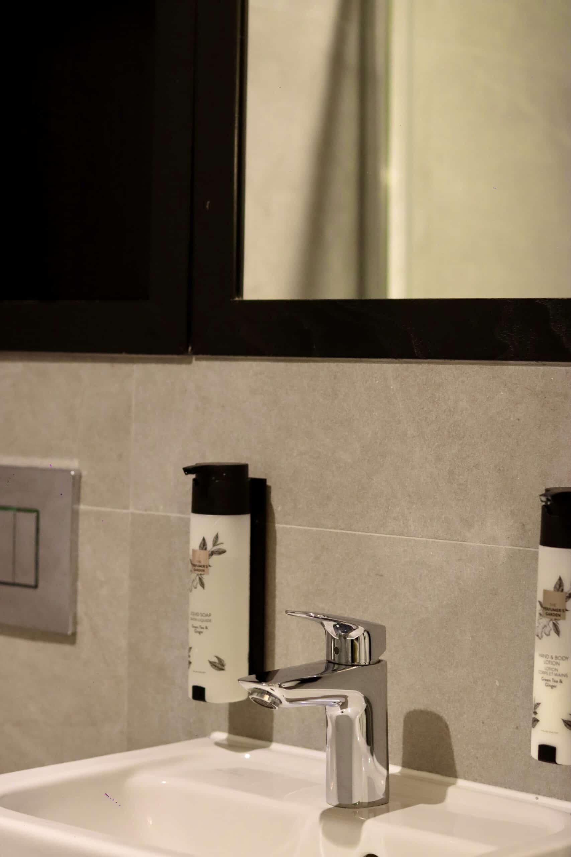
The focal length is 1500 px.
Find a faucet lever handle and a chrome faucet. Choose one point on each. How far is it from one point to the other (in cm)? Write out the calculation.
Faucet lever handle: pixel (348, 637), depth: about 112.8 cm
Chrome faucet: pixel (342, 706), depth: about 112.2 cm
Gap in the image plane: about 5.0 cm
Depth gap = 112.8 - 112.2 = 0.6 cm
Straight-line distance = sqrt(gap in the image plane^2 + depth gap^2) = sqrt(5.0^2 + 0.6^2) = 5.0 cm
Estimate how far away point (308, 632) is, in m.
1.257
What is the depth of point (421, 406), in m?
1.207
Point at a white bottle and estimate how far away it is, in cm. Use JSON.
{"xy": [218, 581], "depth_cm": 122.2}
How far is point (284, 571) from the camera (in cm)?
126.7
